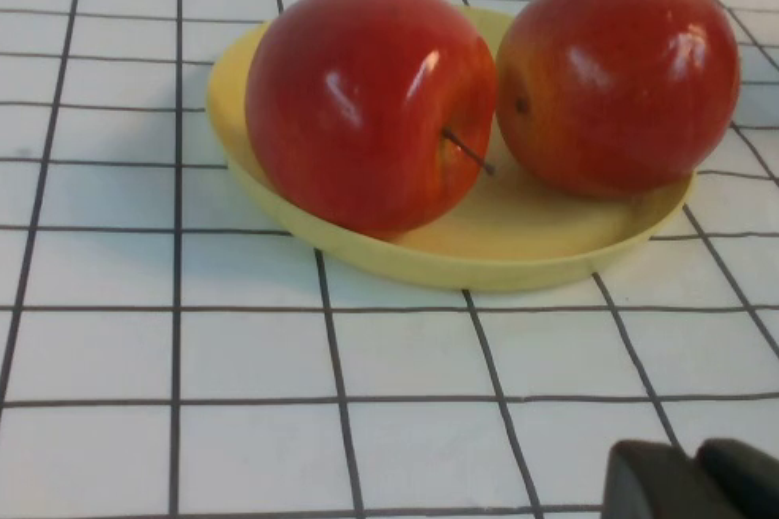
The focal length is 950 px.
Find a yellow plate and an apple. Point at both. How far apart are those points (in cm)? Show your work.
Yellow plate: at (516, 234), depth ≈ 34.6 cm
Apple: at (372, 67), depth ≈ 28.7 cm
Offset in the image plane ≈ 7.2 cm
Depth offset = 34.6 − 28.7 = 5.9 cm
Straight-line distance = √(offset in the image plane² + depth offset²) = √(7.2² + 5.9²) = 9.3 cm
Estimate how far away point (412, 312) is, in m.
0.313
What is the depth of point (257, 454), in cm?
26.4
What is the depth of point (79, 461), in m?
0.257
